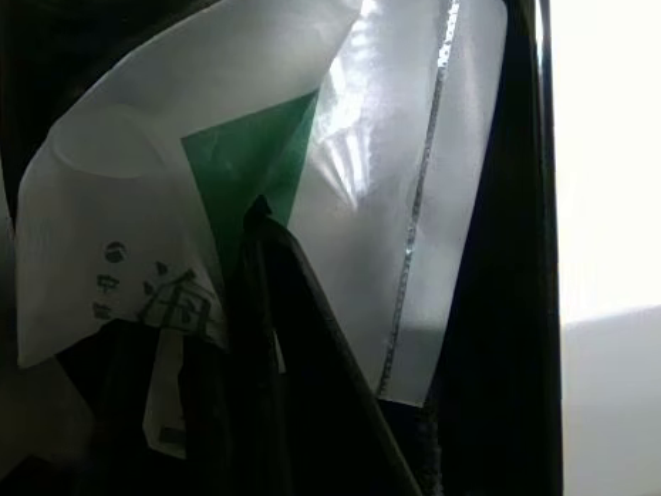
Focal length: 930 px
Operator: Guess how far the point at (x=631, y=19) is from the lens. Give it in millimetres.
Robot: 181 millimetres
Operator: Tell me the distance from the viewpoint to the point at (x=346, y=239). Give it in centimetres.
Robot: 14.0 centimetres
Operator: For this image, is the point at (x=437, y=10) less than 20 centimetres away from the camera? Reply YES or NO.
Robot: YES
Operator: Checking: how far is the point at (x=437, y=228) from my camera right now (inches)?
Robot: 5.8 inches
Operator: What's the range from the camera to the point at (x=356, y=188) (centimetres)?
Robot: 14.0 centimetres
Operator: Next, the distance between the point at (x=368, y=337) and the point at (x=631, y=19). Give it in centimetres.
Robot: 8.0 centimetres
